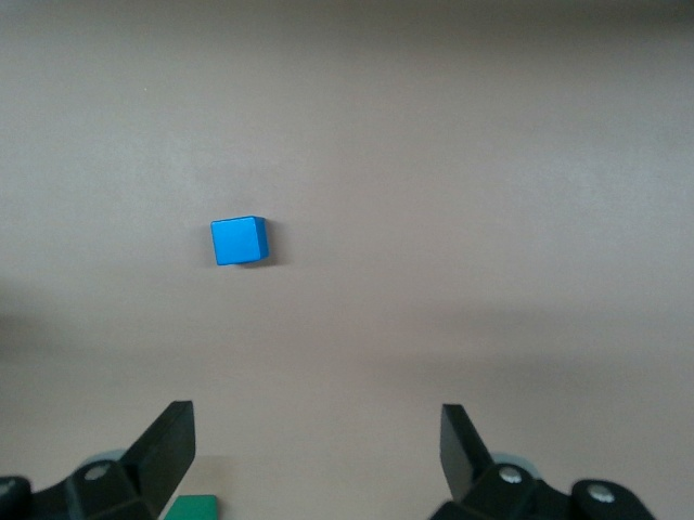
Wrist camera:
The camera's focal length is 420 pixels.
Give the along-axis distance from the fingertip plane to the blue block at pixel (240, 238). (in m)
Roughly 0.298 metres ahead of the tips.

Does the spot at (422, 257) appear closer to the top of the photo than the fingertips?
Yes.

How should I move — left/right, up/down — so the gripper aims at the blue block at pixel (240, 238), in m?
Roughly 0.105 metres to the left and 0.050 metres up.

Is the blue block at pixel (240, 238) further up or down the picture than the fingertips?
In the picture, the blue block at pixel (240, 238) appears further up.

